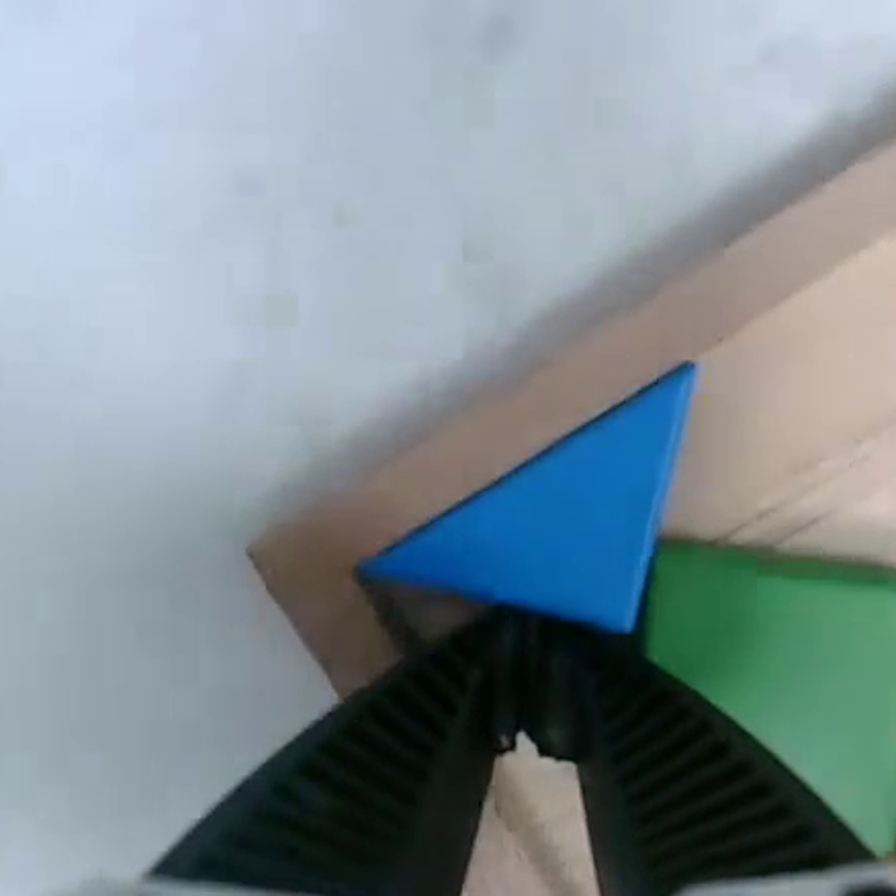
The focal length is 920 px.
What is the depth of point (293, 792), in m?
0.090
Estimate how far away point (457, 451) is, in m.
0.113
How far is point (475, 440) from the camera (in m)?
0.113
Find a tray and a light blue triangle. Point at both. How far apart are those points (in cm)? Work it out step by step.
Tray: pixel (807, 277), depth ~ 11.2 cm
Light blue triangle: pixel (541, 516), depth ~ 11.5 cm
Difference across the image ~ 4.4 cm
Depth difference = 11.5 - 11.2 = 0.3 cm
Total distance = sqrt(difference across the image**2 + depth difference**2) = sqrt(4.4**2 + 0.3**2) = 4.4 cm
